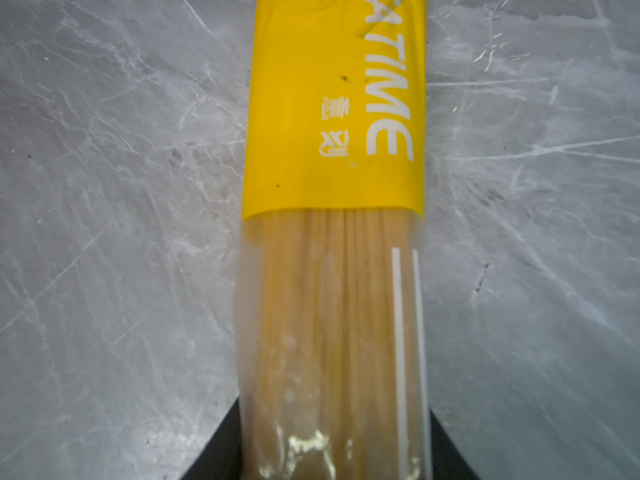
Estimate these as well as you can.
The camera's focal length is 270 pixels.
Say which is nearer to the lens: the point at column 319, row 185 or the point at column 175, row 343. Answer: The point at column 319, row 185.
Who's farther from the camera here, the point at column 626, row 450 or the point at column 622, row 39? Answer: The point at column 622, row 39.
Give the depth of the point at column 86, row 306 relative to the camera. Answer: 12 cm.
